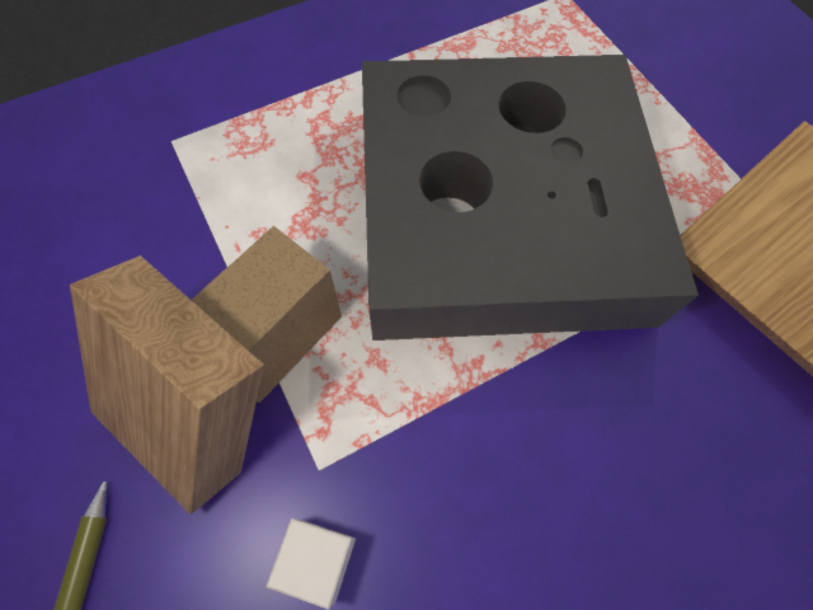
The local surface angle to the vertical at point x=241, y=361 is 63 degrees.
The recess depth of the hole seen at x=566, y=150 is 0.4 cm.
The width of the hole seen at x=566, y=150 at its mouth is 2.4 cm.
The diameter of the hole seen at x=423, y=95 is 4.2 cm.
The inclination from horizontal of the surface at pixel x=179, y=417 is 63 degrees.
